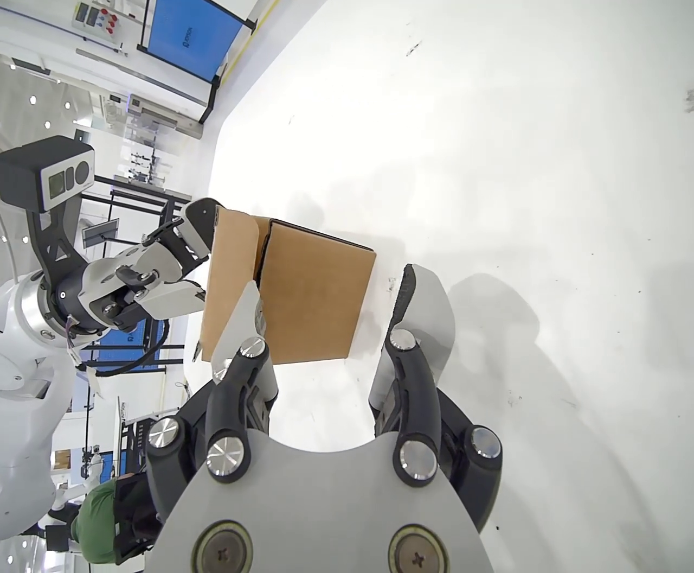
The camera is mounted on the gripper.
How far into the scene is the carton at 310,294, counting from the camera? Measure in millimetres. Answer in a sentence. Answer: It's about 156 millimetres away.
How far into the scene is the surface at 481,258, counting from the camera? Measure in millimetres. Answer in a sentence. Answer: It's about 125 millimetres away.
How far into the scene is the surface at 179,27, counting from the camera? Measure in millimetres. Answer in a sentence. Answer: It's about 2289 millimetres away.
